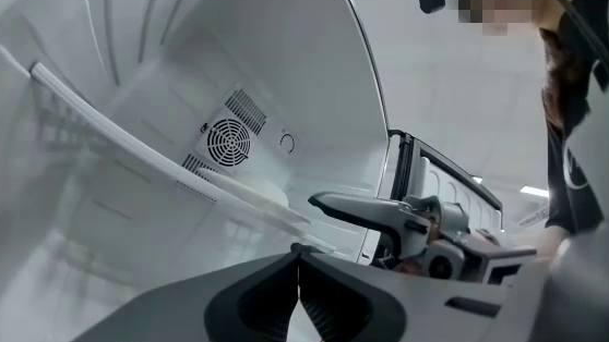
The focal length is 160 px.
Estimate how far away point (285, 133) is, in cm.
37.4
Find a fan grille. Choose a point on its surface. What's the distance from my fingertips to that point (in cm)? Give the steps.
Where the fingertips would meet: at (305, 251), depth ~ 11.0 cm
Fan grille: at (228, 137), depth ~ 26.7 cm
Forward = object depth - fingertip depth = 26.7 - 11.0 = 15.7 cm
Right of the fingertips ~ -12.0 cm
Down from the fingertips ~ -11.8 cm
Distance = sqrt(forward**2 + right**2 + down**2) = sqrt(15.7**2 + (-12.0)**2 + (-11.8)**2) = 23.0 cm
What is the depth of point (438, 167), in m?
0.284
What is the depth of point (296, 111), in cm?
33.0
